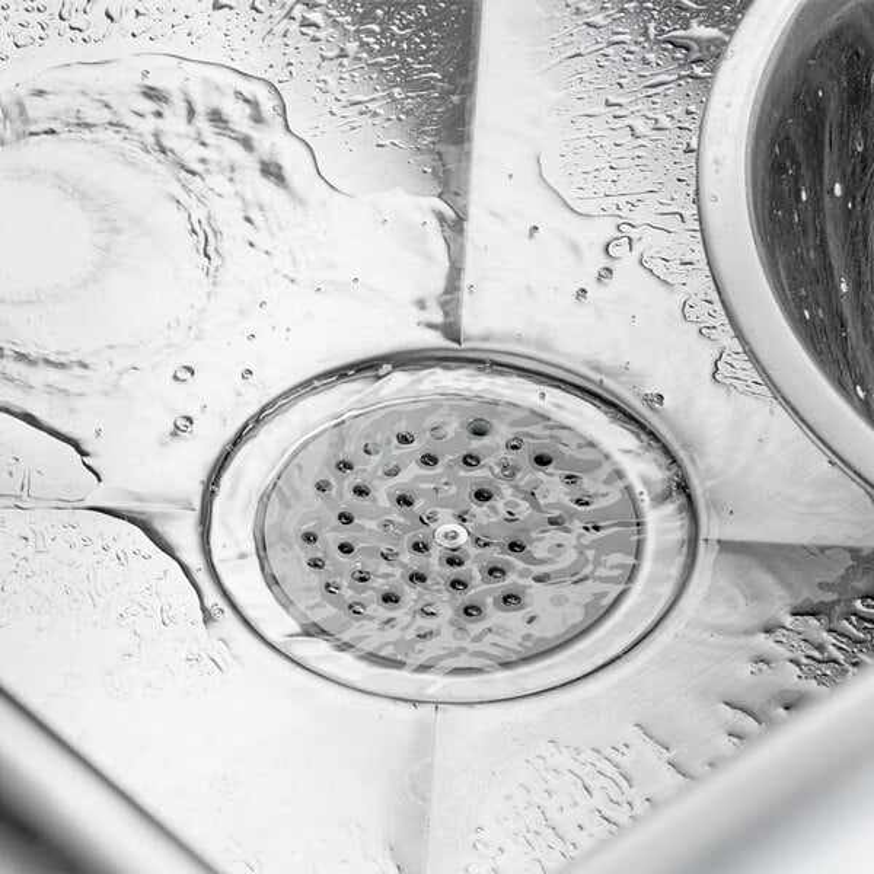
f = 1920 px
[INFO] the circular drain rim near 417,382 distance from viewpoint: 46 centimetres
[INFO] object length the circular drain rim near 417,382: 11 centimetres
